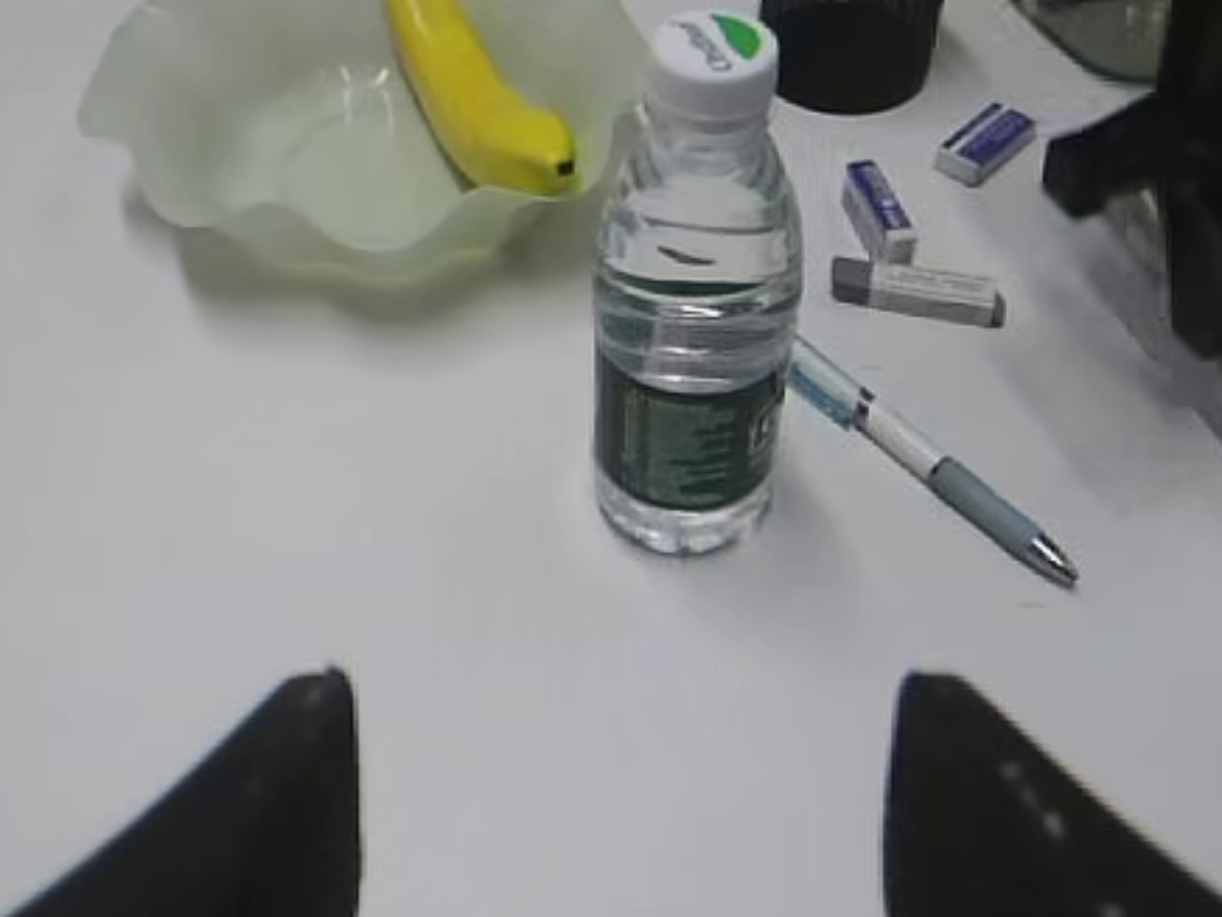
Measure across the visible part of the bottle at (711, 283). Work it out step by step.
Physical span ≈ 5.4 cm
Endpoints: (595, 283), (800, 283)
Span in the image = 800 − 595 = 205 px
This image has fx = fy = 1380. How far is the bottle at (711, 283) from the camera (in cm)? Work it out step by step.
Distance from the camera = focal length × physical span ÷ span in the image = 1380 × 5.4 ÷ 205 = 36.4 cm
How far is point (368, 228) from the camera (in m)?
0.55
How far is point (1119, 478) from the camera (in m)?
0.46
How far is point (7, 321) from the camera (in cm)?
50.9
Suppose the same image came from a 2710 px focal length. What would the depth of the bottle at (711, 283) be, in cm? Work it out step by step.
Distance from the camera = focal length × physical span ÷ span in the image = 2710 × 5.4 ÷ 205 = 71.4 cm
